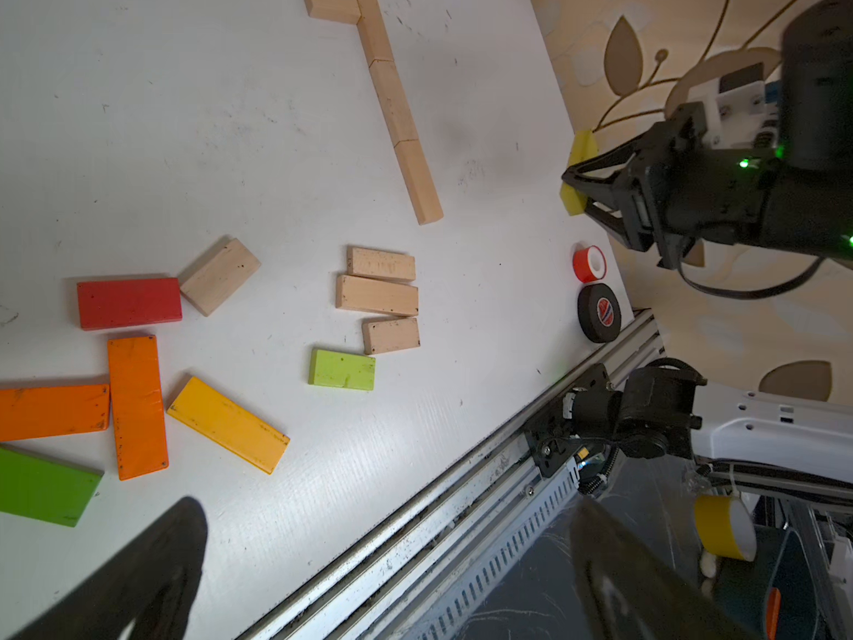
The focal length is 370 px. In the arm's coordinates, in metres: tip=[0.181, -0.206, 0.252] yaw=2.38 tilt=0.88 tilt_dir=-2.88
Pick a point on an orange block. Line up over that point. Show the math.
Orange block: pixel (139, 428)
Where the gripper would land: (230, 447)
Offset right in the picture: about -0.059 m
Offset up in the picture: about 0.014 m
Picture right, in the arm's axes = (cos(yaw), sin(yaw)) = (cos(2.38), sin(2.38)) = (-0.724, 0.690)
Picture up, in the arm's axes = (-sin(yaw), cos(yaw)) = (-0.690, -0.724)
Move = offset right * picture right + offset up * picture up = -0.059 * (-0.724, 0.690) + 0.014 * (-0.690, -0.724) = (0.033, -0.051) m
New position = tip + move = (0.181, -0.206) + (0.033, -0.051) = (0.214, -0.257) m
Length of the move = sqrt(0.033^2 + (-0.051)^2) = 0.061 m
Lined up to begin with (within 0.02 m)? 0.061 >= 0.02, so no
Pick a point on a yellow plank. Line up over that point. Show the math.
Yellow plank: pixel (201, 408)
Where the gripper would land: (230, 447)
Offset right in the picture: about -0.023 m
Offset up in the picture: about 0.027 m
Picture right, in the arm's axes = (cos(yaw), sin(yaw)) = (cos(2.38), sin(2.38)) = (-0.724, 0.690)
Picture up, in the arm's axes = (-sin(yaw), cos(yaw)) = (-0.690, -0.724)
Move = offset right * picture right + offset up * picture up = -0.023 * (-0.724, 0.690) + 0.027 * (-0.690, -0.724) = (-0.002, -0.035) m
New position = tip + move = (0.181, -0.206) + (-0.002, -0.035) = (0.179, -0.241) m
Length of the move = sqrt((-0.002)^2 + (-0.035)^2) = 0.035 m
Lined up to begin with (within 0.02 m)? 0.035 >= 0.02, so no
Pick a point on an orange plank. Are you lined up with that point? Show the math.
Orange plank: pixel (15, 414)
Where the gripper would land: (230, 447)
Offset right in the picture: about -0.123 m
Offset up in the picture: about 0.023 m
Picture right, in the arm's axes = (cos(yaw), sin(yaw)) = (cos(2.38), sin(2.38)) = (-0.724, 0.690)
Picture up, in the arm's axes = (-sin(yaw), cos(yaw)) = (-0.690, -0.724)
Move = offset right * picture right + offset up * picture up = -0.123 * (-0.724, 0.690) + 0.023 * (-0.690, -0.724) = (0.073, -0.102) m
New position = tip + move = (0.181, -0.206) + (0.073, -0.102) = (0.254, -0.308) m
Length of the move = sqrt(0.073^2 + (-0.102)^2) = 0.125 m
Lined up (within 0.02 m)? 0.125 >= 0.02, so no
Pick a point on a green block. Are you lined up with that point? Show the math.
Green block: pixel (18, 483)
Where the gripper would land: (230, 447)
Offset right in the picture: about -0.116 m
Offset up in the picture: about -0.014 m
Picture right, in the arm's axes = (cos(yaw), sin(yaw)) = (cos(2.38), sin(2.38)) = (-0.724, 0.690)
Picture up, in the arm's axes = (-sin(yaw), cos(yaw)) = (-0.690, -0.724)
Move = offset right * picture right + offset up * picture up = -0.116 * (-0.724, 0.690) + (-0.014) * (-0.690, -0.724) = (0.094, -0.070) m
New position = tip + move = (0.181, -0.206) + (0.094, -0.070) = (0.275, -0.276) m
Length of the move = sqrt(0.094^2 + (-0.070)^2) = 0.117 m
Lined up (within 0.02 m)? 0.117 >= 0.02, so no
